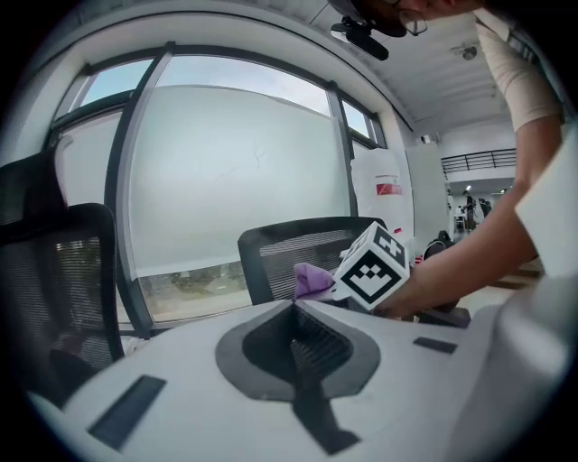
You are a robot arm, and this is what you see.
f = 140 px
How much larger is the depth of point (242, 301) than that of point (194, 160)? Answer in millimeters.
around 149 millimeters
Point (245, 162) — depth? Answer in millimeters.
around 802 millimeters
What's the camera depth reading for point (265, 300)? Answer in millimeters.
around 252 millimeters
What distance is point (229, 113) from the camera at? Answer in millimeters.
around 722 millimeters
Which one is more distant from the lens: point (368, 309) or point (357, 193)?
point (357, 193)
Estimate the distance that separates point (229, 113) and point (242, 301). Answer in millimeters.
around 1295 millimeters
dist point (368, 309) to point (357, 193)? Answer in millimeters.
around 729 millimeters
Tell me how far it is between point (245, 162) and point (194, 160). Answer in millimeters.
around 314 millimeters
